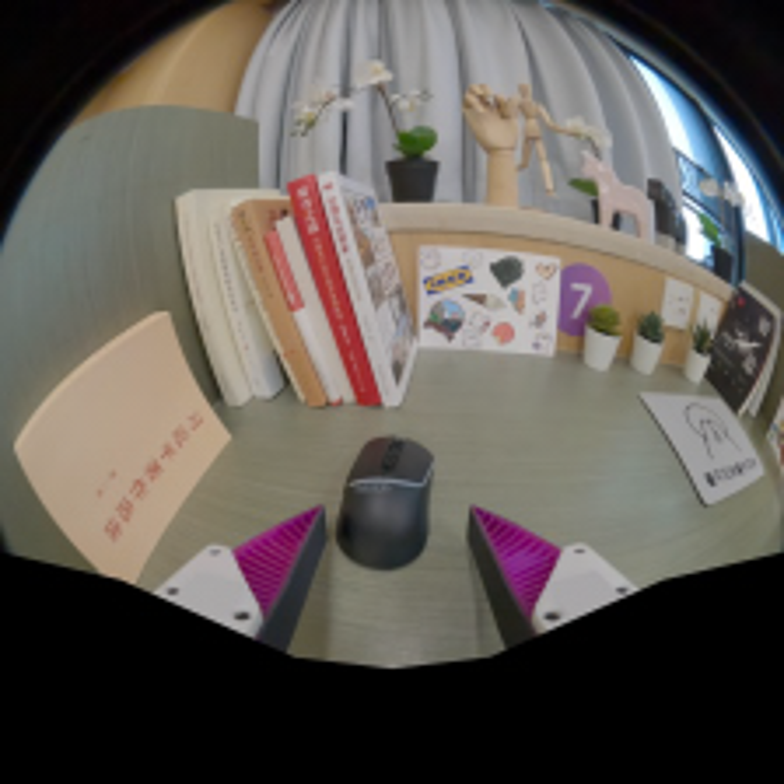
Work out how far the dark grey computer mouse is from the camera's viewpoint. -> Around 18.2 centimetres.
Is the dark grey computer mouse small enough across to fit a 10 centimetres opening? -> Yes.
For the log: distance between the pale green desk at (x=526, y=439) and the dark grey computer mouse at (x=383, y=498)? -> Roughly 16.1 centimetres in a straight line.
